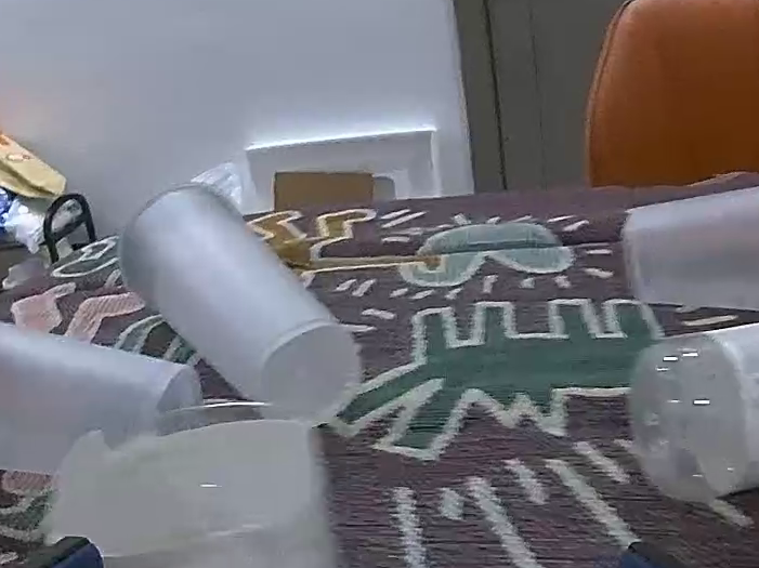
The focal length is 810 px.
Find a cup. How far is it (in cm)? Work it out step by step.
Position in the image: (194, 260)
Opposite edges: (199, 350), (284, 266)
Size in the image = √((284 − 199)² + (350 − 266)²) = 120 px
Actual size ≈ 5.9 cm
Distance from the camera = focal length × actual size / size in the image = 810 × 5.9 / 120 = 39.8 cm
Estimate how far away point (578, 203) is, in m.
0.589
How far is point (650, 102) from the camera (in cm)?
76.9
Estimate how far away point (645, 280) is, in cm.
41.9
